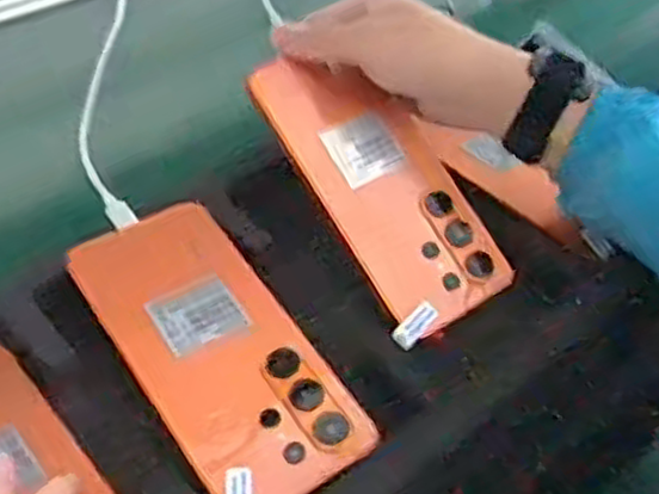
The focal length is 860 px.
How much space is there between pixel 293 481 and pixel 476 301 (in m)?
0.138

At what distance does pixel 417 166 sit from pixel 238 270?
0.372ft

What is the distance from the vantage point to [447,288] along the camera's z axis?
0.452m

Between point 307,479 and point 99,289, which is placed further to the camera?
point 99,289

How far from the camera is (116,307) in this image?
420 millimetres

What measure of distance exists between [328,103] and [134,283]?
0.142 m

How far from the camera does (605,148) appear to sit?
0.439 metres

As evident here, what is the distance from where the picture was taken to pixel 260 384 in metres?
0.403

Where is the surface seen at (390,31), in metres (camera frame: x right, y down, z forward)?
(0.034, -0.119, 0.463)

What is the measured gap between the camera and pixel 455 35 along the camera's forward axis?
448 millimetres

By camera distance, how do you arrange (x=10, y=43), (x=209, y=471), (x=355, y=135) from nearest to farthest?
(x=209, y=471)
(x=355, y=135)
(x=10, y=43)

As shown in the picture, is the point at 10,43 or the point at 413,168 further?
the point at 10,43

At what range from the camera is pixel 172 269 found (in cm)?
44.0

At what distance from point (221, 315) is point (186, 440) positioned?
66 mm

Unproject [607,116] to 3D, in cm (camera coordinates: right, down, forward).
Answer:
(14.4, -6.8, 43.2)

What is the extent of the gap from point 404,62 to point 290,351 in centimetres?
17.1

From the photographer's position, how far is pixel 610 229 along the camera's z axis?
453mm

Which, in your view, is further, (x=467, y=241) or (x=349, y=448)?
(x=467, y=241)

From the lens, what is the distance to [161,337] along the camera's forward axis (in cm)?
41.5

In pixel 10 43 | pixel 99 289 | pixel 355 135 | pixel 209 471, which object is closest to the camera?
pixel 209 471

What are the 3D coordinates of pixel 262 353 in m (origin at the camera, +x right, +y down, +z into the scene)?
(-0.032, 0.050, 0.413)

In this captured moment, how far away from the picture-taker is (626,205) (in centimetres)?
44.1

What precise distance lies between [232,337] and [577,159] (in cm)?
20.1
